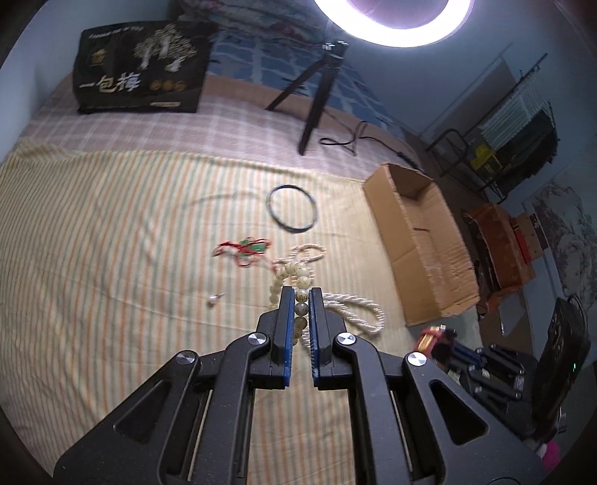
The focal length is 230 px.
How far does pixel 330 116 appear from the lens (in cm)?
47.5

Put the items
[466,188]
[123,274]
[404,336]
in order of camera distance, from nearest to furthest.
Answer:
[123,274] < [404,336] < [466,188]

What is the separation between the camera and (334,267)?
27.5cm

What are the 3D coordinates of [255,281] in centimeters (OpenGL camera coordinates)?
(-4.4, -4.6, -22.4)

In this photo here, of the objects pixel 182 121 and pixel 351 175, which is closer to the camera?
pixel 182 121

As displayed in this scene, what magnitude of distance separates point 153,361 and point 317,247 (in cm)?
22.0

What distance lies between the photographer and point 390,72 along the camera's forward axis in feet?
4.292

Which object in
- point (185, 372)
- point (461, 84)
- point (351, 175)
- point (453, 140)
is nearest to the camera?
point (185, 372)

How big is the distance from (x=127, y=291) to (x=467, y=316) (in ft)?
1.857

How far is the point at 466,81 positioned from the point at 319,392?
7.550 ft

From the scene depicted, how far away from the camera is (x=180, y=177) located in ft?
0.783

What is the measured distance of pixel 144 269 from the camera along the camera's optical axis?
17.8 centimetres

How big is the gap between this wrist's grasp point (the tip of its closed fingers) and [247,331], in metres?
0.098

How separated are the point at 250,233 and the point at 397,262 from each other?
20.6 cm

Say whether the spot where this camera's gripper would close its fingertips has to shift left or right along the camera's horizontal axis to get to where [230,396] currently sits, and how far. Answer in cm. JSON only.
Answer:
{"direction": "left", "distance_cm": 1.8}

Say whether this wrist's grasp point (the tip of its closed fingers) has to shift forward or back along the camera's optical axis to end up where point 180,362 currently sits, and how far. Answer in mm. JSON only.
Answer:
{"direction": "back", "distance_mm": 71}

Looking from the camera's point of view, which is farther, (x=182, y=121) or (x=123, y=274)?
(x=182, y=121)

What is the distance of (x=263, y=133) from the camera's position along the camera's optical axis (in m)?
0.345

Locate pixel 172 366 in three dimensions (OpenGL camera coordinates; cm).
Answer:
(-4.1, -4.2, -5.7)

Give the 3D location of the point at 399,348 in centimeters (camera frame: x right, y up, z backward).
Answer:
(13.3, -15.0, -26.0)

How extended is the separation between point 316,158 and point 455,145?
6.913 ft

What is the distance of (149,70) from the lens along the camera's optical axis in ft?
0.696

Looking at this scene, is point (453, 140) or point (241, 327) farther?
point (453, 140)

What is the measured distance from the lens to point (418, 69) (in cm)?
124.0

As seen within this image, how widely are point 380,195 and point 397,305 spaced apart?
16.6 centimetres

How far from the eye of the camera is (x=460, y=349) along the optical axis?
0.511 ft

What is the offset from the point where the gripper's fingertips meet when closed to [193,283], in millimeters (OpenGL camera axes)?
(-99, -10, -65)
